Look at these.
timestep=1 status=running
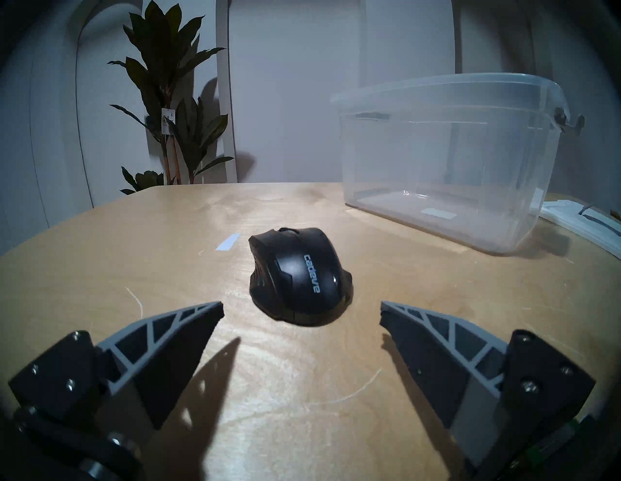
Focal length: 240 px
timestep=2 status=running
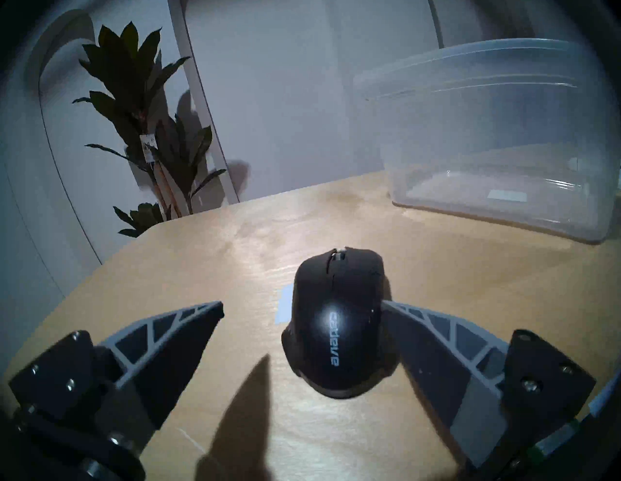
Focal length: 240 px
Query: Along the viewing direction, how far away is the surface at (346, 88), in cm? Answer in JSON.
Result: {"estimate_cm": 122.9}
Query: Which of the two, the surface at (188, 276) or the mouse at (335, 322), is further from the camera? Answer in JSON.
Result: {"estimate": "surface at (188, 276)"}
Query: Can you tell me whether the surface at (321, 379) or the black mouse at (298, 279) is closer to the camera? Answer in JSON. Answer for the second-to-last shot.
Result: {"estimate": "surface at (321, 379)"}
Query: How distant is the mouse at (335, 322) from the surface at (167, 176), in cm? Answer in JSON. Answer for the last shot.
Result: {"estimate_cm": 131.7}
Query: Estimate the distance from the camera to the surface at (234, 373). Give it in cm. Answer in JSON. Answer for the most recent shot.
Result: {"estimate_cm": 13.9}
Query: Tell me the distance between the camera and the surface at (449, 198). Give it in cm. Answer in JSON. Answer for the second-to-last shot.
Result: {"estimate_cm": 23.2}
